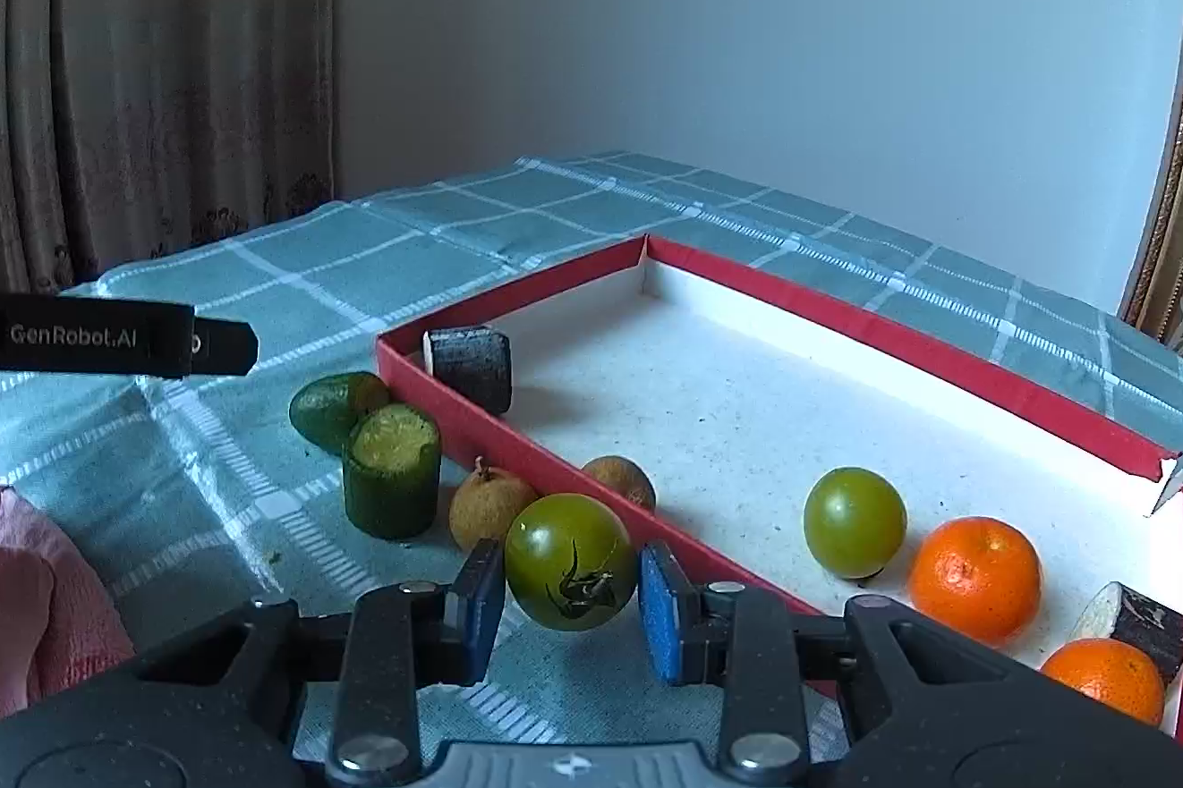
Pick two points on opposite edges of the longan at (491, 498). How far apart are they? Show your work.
True size ≈ 2.7 cm
Endpoints: (458, 546), (510, 473)
Size in the image = sqrt((510 - 458)^2 + (546 - 473)^2) = 90 px
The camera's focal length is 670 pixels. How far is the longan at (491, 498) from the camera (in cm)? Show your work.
Distance = focal length * true size / size in the image = 670 * 2.7 / 90 = 20.1 cm
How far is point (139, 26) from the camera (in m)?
0.618
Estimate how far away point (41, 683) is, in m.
0.124
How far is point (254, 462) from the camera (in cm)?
23.3
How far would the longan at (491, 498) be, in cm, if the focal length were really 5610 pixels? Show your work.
Distance = focal length * true size / size in the image = 5610 * 2.7 / 90 = 168.3 cm
